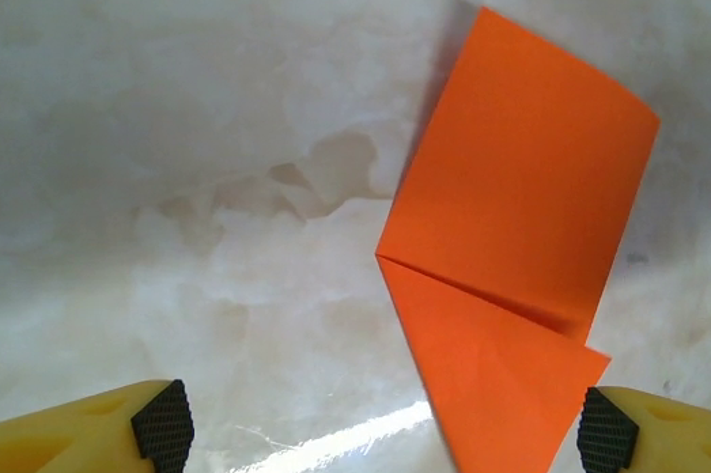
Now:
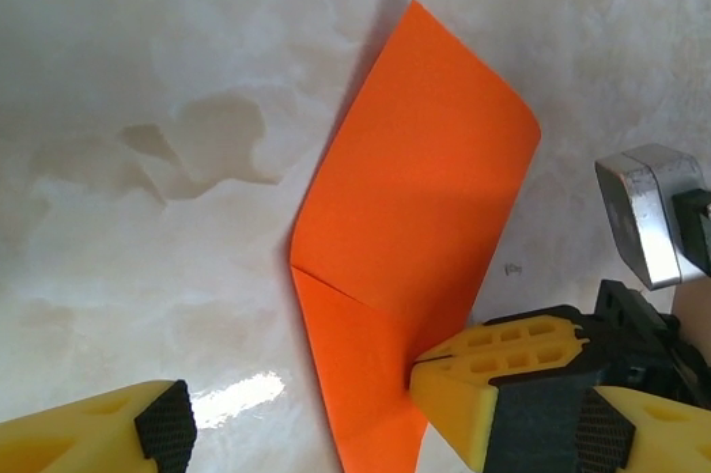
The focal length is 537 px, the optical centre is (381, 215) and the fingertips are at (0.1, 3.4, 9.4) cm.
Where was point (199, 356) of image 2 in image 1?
[342, 342]
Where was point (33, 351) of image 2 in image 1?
[223, 337]
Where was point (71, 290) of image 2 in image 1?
[244, 291]
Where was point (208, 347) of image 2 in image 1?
[349, 334]
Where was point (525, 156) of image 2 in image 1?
[641, 146]
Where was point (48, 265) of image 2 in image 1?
[228, 273]
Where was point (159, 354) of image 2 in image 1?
[311, 339]
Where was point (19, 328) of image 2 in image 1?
[213, 320]
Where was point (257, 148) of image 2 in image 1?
[372, 171]
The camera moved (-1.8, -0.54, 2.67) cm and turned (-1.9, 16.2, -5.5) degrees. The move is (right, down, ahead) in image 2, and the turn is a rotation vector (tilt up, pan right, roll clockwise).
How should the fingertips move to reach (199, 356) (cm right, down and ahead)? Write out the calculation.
In image 1: (342, 342)
Lens distortion: small
Corrected for the turn = (342, 342) rotated by (1.9, -16.2, 5.5) degrees = (171, 319)
Shift in y = 319 - 356 = -37 px
Pixels from centre = 319 - 215 = 104 px
Depth = (focal length * move down - pixels from centre * move ahead) / shift = (537 * (-0.54) - 104 * 2.67) / (-37) = (-289.98 - 277.68) / (-37) = -567.66 / (-37) = 15.3 cm
Right of the camera = (x - centre x) * depth / focal length = (199 - 381) * 15.3 / 537 = -5.2 cm
Down from the camera = (y - centre y) * depth / focal length = (356 - 215) * 15.3 / 537 = 4.0 cm
From the fingertips = (right, down, depth) - fingertips = (-5.2, 4.0, 15.3) - (0.1, 3.4, 9.4) = (-5.3, 0.6, 5.9) cm
Is that point where the fingertips would close? no
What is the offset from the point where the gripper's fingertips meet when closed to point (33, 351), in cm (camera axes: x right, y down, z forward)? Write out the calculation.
In image 1: (223, 337)
Lens distortion: small
Corrected for the turn = (223, 337) rotated by (1.9, -16.2, 5.5) degrees = (27, 308)
Shift in y = 308 - 351 = -43 px
Pixels from centre = 308 - 215 = 93 px
Depth = (focal length * move down - pixels from centre * move ahead) / shift = (537 * (-0.54) - 93 * 2.67) / (-43) = (-289.98 - 248.31) / (-43) = -538.29 / (-43) = 12.5 cm
Right of the camera = (x - centre x) * depth / focal length = (33 - 381) * 12.5 / 537 = -8.1 cm
Down from the camera = (y - centre y) * depth / focal length = (351 - 215) * 12.5 / 537 = 3.2 cm
From the fingertips = (right, down, depth) - fingertips = (-8.1, 3.2, 12.5) - (0.1, 3.4, 9.4) = (-8.2, -0.2, 3.1) cm
Is that point where the fingertips would close? no
